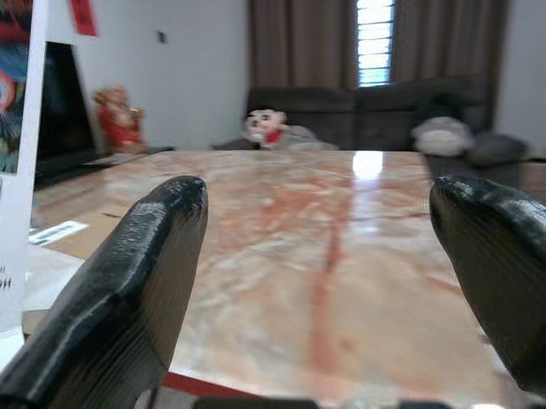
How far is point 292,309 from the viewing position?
1.088 feet

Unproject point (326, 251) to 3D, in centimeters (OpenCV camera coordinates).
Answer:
(7.0, 6.5, 43.8)

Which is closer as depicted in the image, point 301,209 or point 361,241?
point 361,241

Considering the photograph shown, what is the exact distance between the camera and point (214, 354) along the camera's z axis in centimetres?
28.2

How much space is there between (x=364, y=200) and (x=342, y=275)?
0.250m

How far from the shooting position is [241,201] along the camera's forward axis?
0.647 metres

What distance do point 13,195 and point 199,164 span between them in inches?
30.13

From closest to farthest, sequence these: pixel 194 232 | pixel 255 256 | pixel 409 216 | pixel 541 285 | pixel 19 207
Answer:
pixel 541 285
pixel 194 232
pixel 19 207
pixel 255 256
pixel 409 216

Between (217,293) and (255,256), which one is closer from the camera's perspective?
(217,293)

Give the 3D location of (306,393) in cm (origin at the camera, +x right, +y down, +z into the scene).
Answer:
(2.5, 13.6, 24.2)

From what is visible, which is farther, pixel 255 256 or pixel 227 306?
pixel 255 256

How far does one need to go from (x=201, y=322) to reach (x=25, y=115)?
21.9cm

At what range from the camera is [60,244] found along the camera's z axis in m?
0.486

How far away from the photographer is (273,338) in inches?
11.65

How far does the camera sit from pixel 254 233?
19.83 inches

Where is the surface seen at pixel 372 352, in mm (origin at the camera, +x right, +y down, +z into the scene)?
(81, 122, 274)

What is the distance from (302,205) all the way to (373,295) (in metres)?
0.271

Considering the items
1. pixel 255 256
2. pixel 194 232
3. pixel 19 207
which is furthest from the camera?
pixel 255 256

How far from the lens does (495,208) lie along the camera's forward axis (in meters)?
0.072

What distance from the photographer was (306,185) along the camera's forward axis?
721 mm

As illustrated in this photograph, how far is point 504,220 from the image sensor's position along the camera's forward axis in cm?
6.9

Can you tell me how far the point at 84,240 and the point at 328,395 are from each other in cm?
40.7

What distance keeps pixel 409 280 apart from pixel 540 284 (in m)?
0.329
